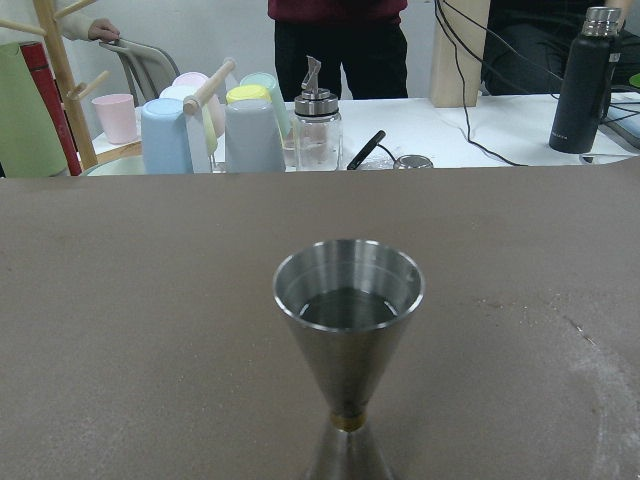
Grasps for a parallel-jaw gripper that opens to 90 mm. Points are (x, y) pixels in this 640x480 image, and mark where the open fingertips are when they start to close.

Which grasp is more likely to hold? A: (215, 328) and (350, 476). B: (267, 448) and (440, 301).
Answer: B

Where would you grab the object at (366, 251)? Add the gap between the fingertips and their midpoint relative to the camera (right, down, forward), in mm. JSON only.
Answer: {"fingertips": [[248, 347], [450, 350]], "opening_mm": 70, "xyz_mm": [10, 37, 162]}

